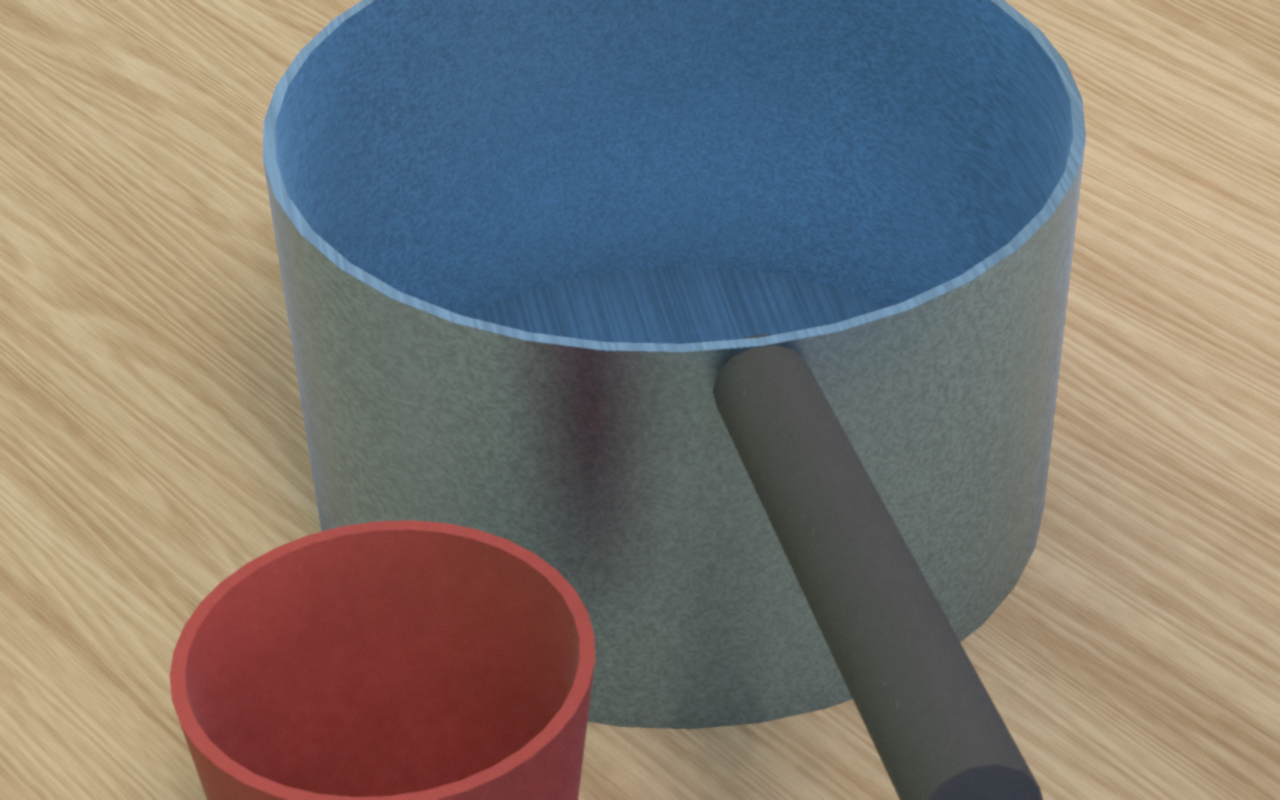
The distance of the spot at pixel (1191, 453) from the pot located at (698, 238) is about 6.2 inches.
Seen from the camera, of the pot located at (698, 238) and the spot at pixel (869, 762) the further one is the pot located at (698, 238).
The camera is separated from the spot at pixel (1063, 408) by 30.5 inches.
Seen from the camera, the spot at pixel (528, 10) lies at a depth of 30.2 inches.
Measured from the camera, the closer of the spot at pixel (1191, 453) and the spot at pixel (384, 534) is the spot at pixel (384, 534).
